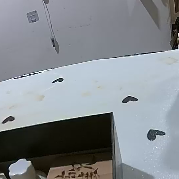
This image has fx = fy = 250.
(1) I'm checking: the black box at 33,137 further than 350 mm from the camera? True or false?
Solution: False
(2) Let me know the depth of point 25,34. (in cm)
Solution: Estimated at 125.5 cm.
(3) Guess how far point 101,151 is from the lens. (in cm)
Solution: 27.3 cm.
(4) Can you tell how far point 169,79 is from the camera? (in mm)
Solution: About 474 mm.
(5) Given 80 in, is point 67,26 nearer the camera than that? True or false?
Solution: True
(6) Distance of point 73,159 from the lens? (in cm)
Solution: 27.3 cm, roughly.
